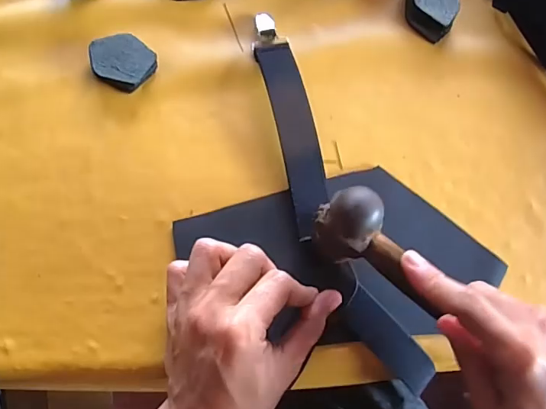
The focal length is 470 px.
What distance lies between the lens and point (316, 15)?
343 mm

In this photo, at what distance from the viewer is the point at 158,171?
12.38 inches

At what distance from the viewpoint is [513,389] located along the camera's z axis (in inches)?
7.80

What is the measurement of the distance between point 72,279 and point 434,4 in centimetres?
33.6

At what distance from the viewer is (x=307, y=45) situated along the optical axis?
13.18 inches

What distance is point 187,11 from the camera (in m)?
0.342

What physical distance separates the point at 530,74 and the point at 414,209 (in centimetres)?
17.1

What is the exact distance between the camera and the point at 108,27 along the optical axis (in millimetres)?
335

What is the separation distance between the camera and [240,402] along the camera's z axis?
23.6 cm

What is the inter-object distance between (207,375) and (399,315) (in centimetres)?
13.4

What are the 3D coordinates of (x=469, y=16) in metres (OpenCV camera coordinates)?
(0.163, -0.164, 0.351)

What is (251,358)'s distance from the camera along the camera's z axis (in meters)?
0.235

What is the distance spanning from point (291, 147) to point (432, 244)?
0.115m

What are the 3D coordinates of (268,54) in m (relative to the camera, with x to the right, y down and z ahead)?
(-0.002, -0.108, 0.325)

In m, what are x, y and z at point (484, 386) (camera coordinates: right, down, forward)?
(0.112, 0.091, 0.215)

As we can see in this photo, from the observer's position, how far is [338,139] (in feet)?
1.060
